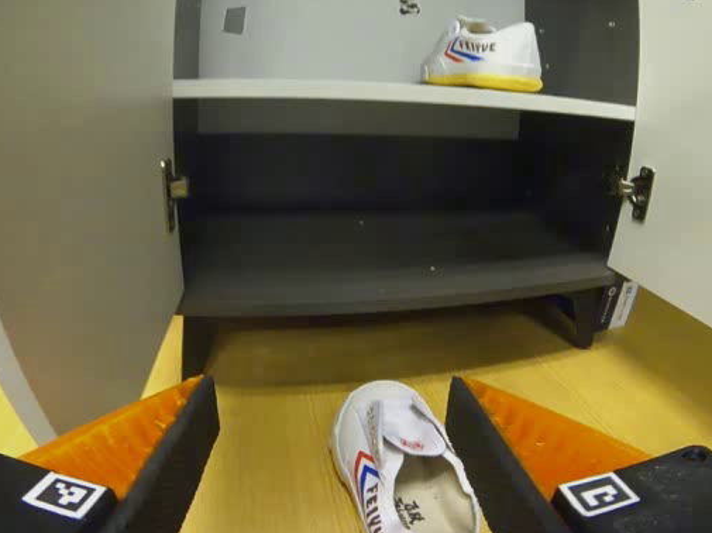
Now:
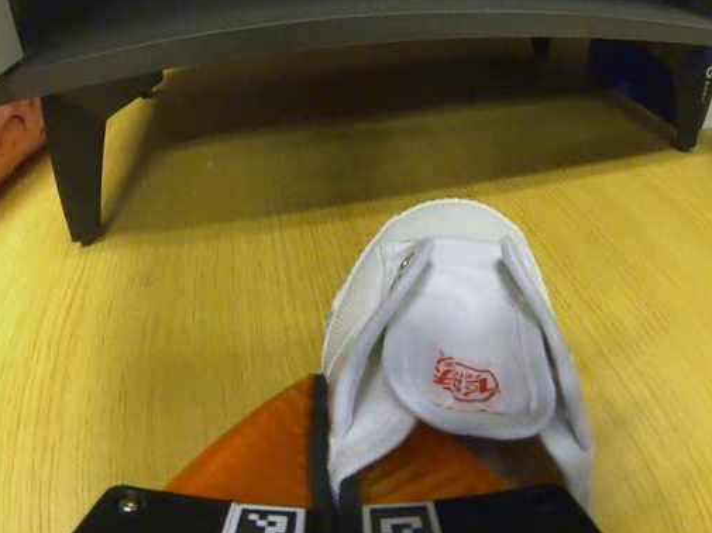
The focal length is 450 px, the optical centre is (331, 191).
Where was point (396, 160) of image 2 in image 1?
[380, 355]
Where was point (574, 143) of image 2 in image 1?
[499, 345]
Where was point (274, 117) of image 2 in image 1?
[304, 317]
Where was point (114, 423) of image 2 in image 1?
[216, 483]
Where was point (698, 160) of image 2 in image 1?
[592, 354]
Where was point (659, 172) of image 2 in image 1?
[555, 365]
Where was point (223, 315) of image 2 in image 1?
[277, 435]
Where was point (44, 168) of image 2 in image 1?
hidden
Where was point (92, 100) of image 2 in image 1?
[209, 309]
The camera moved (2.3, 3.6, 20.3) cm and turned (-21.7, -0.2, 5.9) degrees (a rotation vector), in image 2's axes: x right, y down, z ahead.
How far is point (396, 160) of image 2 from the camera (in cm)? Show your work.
Same point in image 1: (380, 355)
Lens distortion: too large to triangulate
Depth: about 29.9 cm
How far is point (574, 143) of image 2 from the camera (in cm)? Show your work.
Same point in image 1: (499, 345)
Lens distortion: too large to triangulate
Depth: about 30.5 cm
